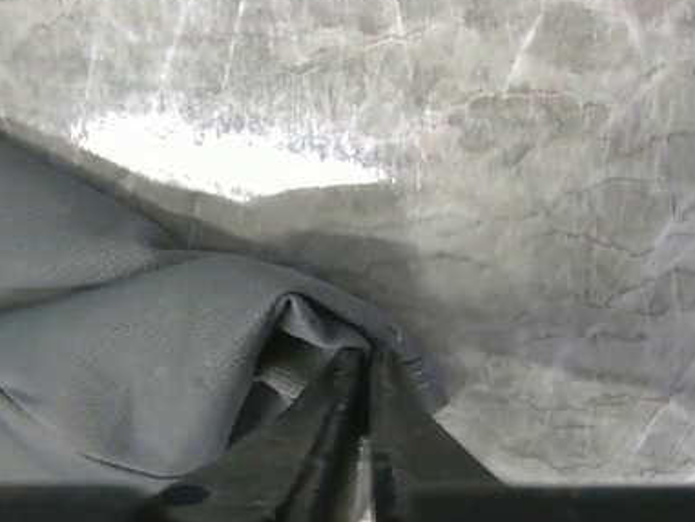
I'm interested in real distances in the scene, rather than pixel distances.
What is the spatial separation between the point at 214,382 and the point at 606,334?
0.09 meters

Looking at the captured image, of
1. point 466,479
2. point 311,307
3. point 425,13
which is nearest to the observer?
point 466,479

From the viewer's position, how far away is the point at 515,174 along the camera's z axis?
5.42 inches

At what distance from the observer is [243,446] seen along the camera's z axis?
9.4 centimetres

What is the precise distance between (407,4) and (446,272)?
5.4 cm

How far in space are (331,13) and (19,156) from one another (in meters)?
0.09

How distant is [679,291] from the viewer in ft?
0.45

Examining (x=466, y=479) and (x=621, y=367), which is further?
(x=621, y=367)

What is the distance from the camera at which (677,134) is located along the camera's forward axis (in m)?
0.12

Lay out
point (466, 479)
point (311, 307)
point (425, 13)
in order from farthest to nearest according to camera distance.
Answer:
point (311, 307)
point (425, 13)
point (466, 479)

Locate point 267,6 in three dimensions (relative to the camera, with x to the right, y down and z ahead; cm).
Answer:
(-1.5, -4.9, 14.1)

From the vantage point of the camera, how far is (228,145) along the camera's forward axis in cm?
15.7

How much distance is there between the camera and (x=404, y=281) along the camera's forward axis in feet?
0.51

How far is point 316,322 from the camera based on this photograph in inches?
6.19

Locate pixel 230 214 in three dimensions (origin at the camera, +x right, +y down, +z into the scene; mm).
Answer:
(-26, -10, 164)

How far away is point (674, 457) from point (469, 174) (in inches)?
3.04

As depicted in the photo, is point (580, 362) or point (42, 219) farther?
point (42, 219)

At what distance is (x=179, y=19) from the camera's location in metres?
0.15

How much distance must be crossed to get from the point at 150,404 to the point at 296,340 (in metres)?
0.04

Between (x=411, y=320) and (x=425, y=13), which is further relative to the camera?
(x=411, y=320)

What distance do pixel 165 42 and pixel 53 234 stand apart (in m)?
0.06

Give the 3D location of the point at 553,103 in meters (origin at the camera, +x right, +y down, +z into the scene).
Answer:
(0.038, -0.029, 0.130)

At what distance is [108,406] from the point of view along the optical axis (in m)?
0.18
